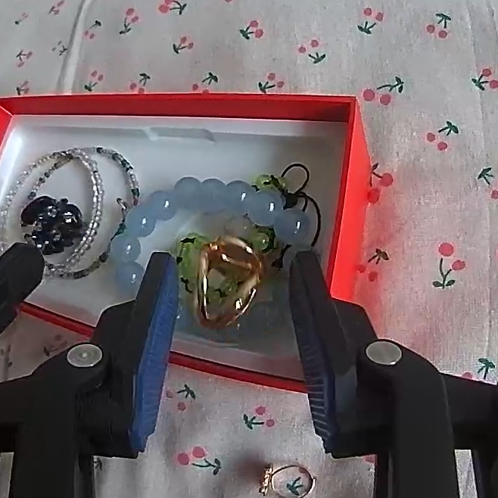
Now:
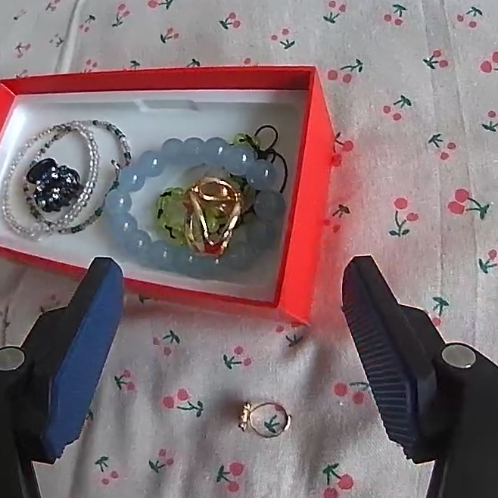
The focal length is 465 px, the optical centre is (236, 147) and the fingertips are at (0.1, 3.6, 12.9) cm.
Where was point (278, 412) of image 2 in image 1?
[302, 474]
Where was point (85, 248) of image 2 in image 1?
[87, 300]
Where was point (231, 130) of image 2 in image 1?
[253, 168]
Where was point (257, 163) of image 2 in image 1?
[287, 212]
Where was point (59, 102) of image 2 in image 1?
[59, 126]
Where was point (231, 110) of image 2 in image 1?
[253, 142]
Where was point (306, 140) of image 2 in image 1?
[346, 188]
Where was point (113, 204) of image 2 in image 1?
[120, 251]
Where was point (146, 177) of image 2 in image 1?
[157, 220]
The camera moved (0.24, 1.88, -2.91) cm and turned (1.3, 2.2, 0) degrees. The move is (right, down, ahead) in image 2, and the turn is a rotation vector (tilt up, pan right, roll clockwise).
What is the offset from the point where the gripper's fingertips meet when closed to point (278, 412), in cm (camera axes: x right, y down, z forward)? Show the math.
Same point in image 1: (302, 474)
Lens distortion: too large to triangulate
Depth ~ 17.2 cm
Right of the camera ~ 1.8 cm
Down from the camera ~ 11.2 cm
Offset = (right, down, depth) - fingertips = (1.8, 11.2, 17.2) - (0.1, 3.6, 12.9) = (1.7, 7.6, 4.3) cm
Would the fingertips close on that exact spot? no
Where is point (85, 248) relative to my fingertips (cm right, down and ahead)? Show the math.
Same point in image 1: (87, 300)
Lens distortion: significant, but it mostly cancels in the depth
Corrected for the turn = (87, 300) rotated by (-1.3, -2.2, 0) degrees = (66, 314)
Parallax in y = 314 - 248 = 66 px
Pixels from centre = 314 - 147 = 167 px
Depth = (focal length * move down - pixels from centre * move ahead) / parallax = (465 * 1.88 - 167 * (-2.91)) / 66 = (874.2 - (-485.97)) / 66 = 1360.17 / 66 = 20.6 cm
Right of the camera ~ -7.1 cm
Down from the camera ~ 4.8 cm
Offset = (right, down, depth) - fingertips = (-7.1, 4.8, 20.6) - (0.1, 3.6, 12.9) = (-7.2, 1.2, 7.7) cm
Would the fingertips close on that exact spot? no
